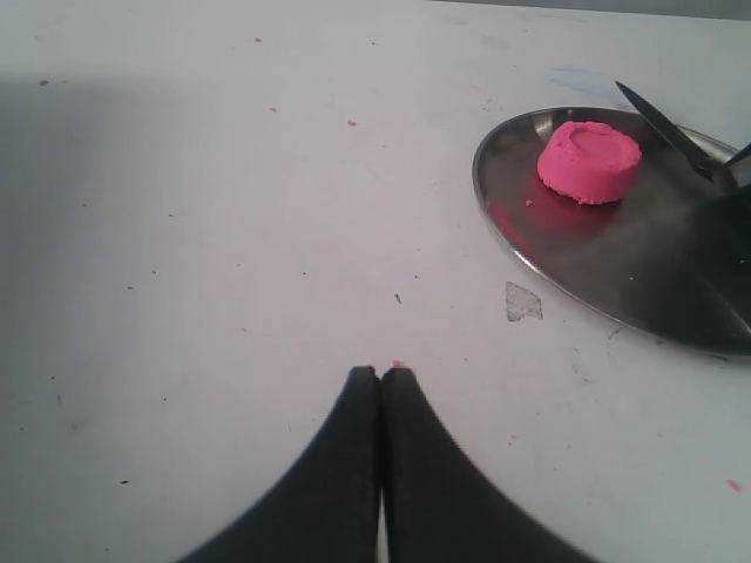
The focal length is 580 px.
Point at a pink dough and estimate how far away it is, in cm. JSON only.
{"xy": [588, 163], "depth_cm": 39.6}
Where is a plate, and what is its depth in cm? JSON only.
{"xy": [658, 258], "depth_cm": 37.8}
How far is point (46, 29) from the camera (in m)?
0.513
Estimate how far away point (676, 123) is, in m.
0.529
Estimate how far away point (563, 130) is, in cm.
42.3
